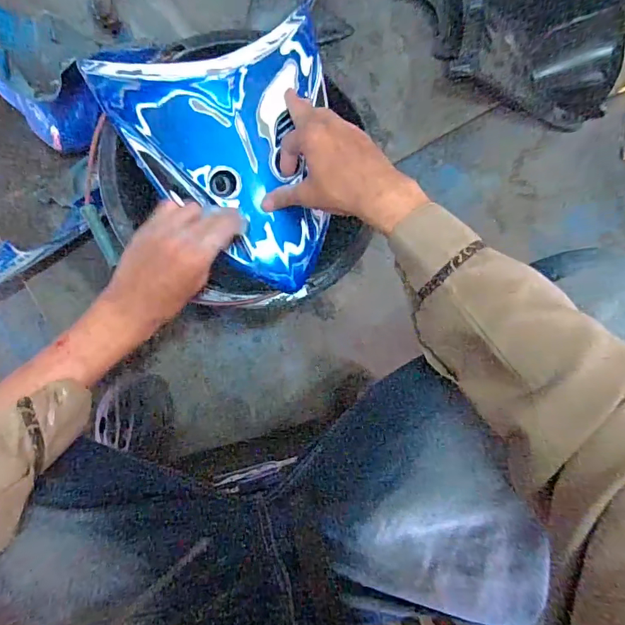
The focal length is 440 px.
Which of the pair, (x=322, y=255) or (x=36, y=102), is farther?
(x=36, y=102)

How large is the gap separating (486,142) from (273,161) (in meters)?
0.534

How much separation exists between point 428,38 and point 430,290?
2.134 ft

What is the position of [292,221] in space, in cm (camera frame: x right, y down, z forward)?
(-2.3, -10.0, 47.4)

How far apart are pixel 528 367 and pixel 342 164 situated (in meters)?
0.215

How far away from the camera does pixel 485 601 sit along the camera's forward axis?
1.250ft

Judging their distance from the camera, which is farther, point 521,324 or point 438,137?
point 438,137

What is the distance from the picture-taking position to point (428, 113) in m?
0.818

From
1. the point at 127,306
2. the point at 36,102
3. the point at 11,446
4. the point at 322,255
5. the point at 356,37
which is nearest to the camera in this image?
the point at 11,446

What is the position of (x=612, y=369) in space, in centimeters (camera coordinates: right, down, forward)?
(19.7, 3.7, 31.3)

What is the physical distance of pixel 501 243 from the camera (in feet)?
2.894

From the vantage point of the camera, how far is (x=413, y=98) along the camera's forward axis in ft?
2.649

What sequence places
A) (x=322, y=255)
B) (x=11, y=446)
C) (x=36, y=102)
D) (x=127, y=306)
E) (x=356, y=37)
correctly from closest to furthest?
(x=11, y=446), (x=127, y=306), (x=322, y=255), (x=36, y=102), (x=356, y=37)

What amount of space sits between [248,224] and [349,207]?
0.128m

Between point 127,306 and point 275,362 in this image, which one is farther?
point 275,362

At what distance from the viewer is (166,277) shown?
38.0 cm

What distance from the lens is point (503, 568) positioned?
38.4cm

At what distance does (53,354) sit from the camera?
0.342m

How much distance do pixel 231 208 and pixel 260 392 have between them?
1.279ft

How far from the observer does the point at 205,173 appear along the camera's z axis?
45.4 cm

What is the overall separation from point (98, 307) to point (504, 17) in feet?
2.656

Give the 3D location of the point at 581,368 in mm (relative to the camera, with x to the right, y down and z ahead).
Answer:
(179, 36, 316)

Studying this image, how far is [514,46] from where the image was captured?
2.572 feet
